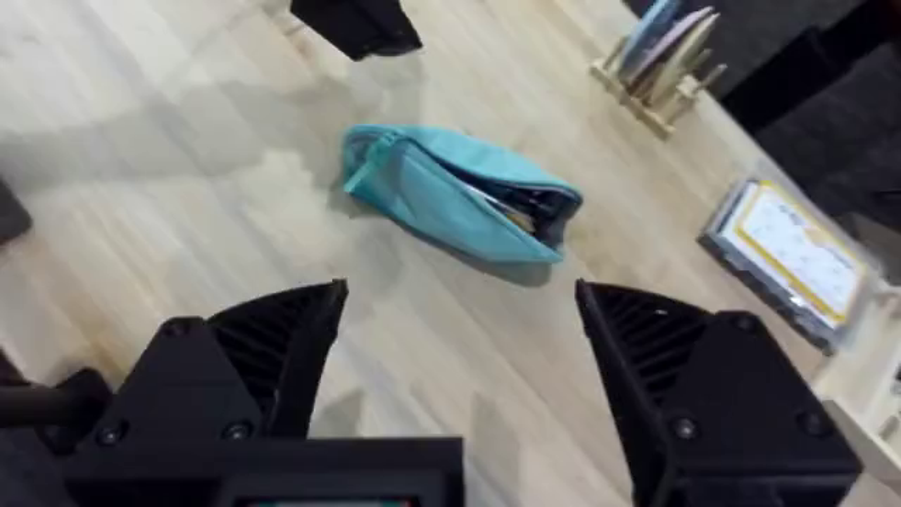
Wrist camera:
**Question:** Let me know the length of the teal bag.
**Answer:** 22.2 cm.

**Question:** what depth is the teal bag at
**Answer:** 45.1 cm.

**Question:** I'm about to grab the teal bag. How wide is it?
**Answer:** 10.1 cm.

